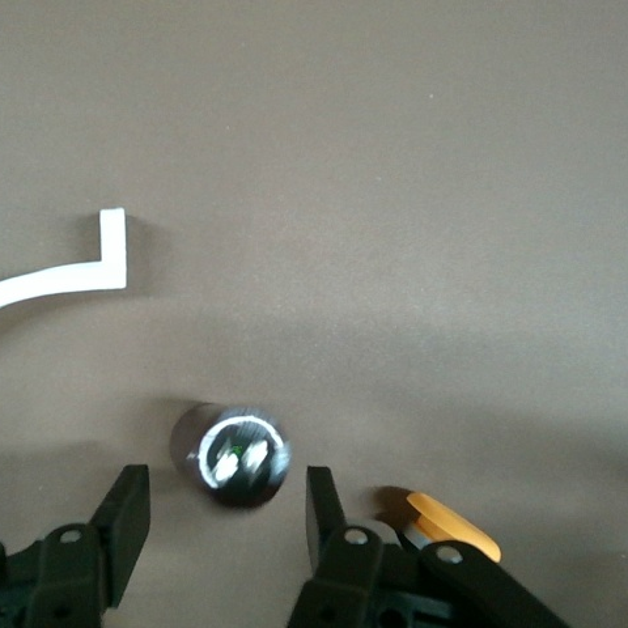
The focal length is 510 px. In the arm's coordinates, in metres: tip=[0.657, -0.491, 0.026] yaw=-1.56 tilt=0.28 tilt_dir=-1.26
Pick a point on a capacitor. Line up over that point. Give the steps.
Capacitor: pixel (230, 453)
Going straight down, the gripper lands at: (212, 485)
Gap right in the picture ≈ -0.002 m
Gap up in the picture ≈ 0.024 m
Picture right, in the arm's axes = (cos(yaw), sin(yaw)) = (cos(-1.56), sin(-1.56)) = (0.011, -1.000)
Picture up, in the arm's axes = (-sin(yaw), cos(yaw)) = (1.000, 0.011)
Move = gap right * picture right + gap up * picture up = -0.002 * (0.011, -1.000) + 0.024 * (1.000, 0.011) = (0.024, 0.002) m
Goal = tip + move = (0.657, -0.491) + (0.024, 0.002) = (0.681, -0.489) m
Length of the move = sqrt(0.024^2 + 0.002^2) = 0.024 m
Already lined up (within 0.02 m)? 0.024 >= 0.02, so no
